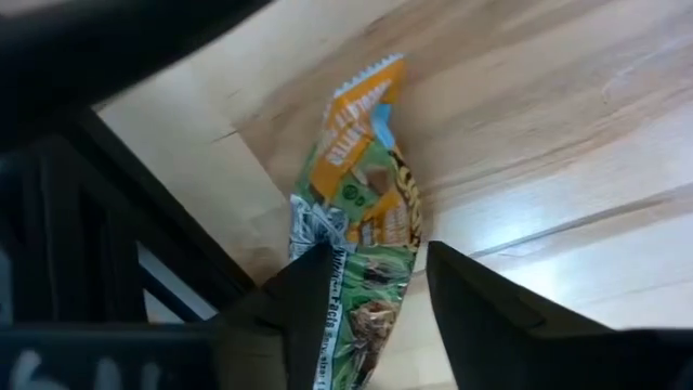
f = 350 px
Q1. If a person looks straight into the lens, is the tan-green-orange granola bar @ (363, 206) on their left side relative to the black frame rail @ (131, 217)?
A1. Yes.

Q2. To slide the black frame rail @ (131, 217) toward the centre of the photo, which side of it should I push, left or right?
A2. Left.

